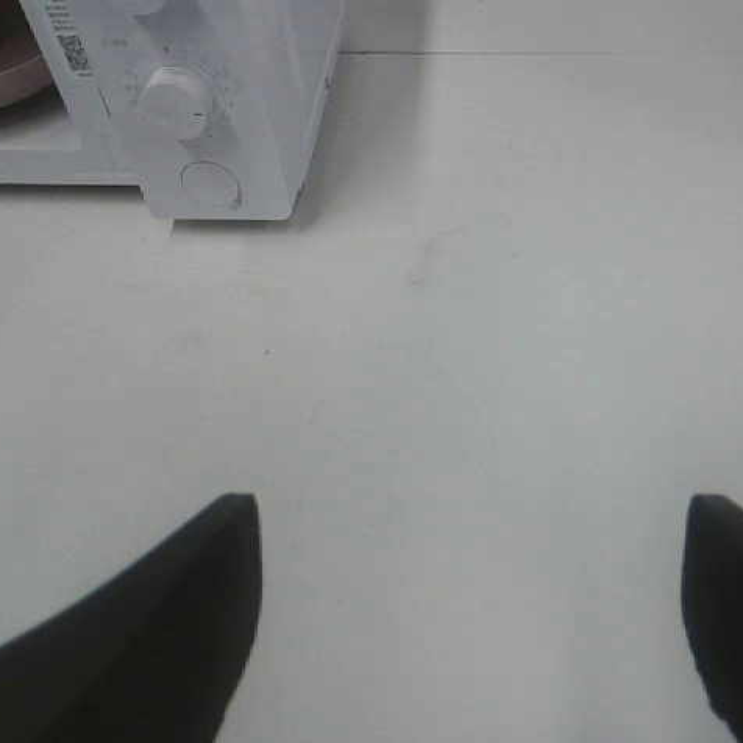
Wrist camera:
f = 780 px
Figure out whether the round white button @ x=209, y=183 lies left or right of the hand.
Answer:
Confirmed: left.
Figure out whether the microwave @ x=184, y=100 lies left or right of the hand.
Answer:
Confirmed: left.
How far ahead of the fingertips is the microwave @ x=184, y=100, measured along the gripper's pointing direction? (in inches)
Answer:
Still 14 in.
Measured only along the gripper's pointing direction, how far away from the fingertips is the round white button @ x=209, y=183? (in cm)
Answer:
Roughly 40 cm.
